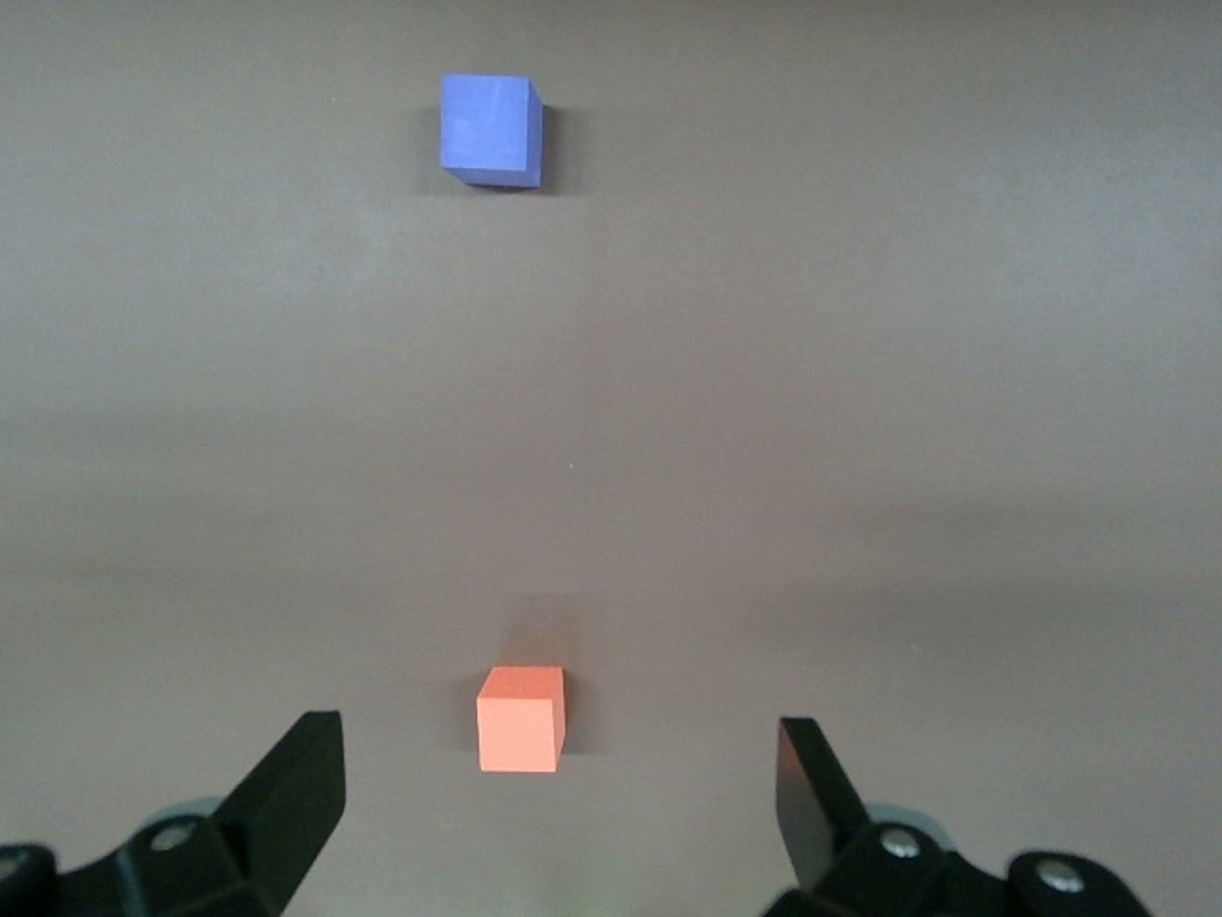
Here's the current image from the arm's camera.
How broad is the orange block seen at column 520, row 705 (inches)? Leave out the unit. Answer: 2.7
Is the blue block seen at column 489, row 113 or is the orange block seen at column 520, row 705 the farther one from the camera? Answer: orange block
Calculate the distance from the blue block seen at column 489, row 113 to the orange block seen at column 520, row 705. In inches, please. Leave out the unit. Answer: 17.1
